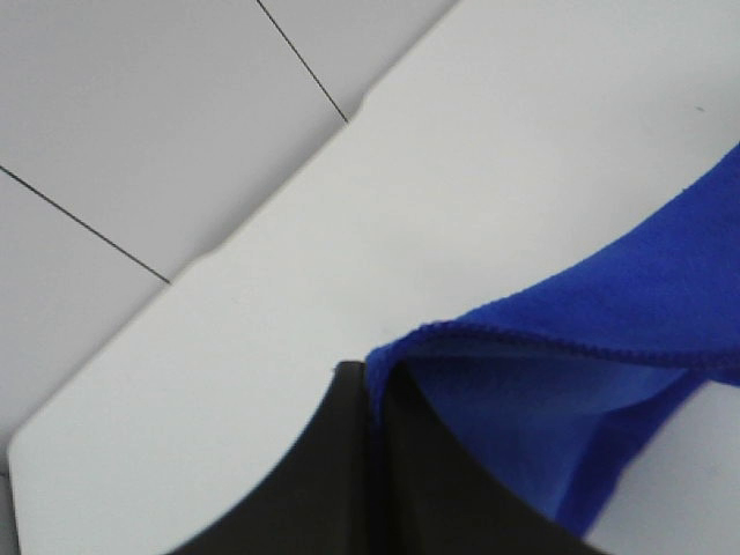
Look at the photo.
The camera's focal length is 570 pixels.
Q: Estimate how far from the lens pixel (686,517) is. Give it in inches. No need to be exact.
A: around 16 inches
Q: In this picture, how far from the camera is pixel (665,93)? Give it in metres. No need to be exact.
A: around 0.66 metres
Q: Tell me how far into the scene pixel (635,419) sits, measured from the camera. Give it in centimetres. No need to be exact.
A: around 47 centimetres
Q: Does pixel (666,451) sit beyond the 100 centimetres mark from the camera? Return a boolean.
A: false
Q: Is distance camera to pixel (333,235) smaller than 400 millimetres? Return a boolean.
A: false
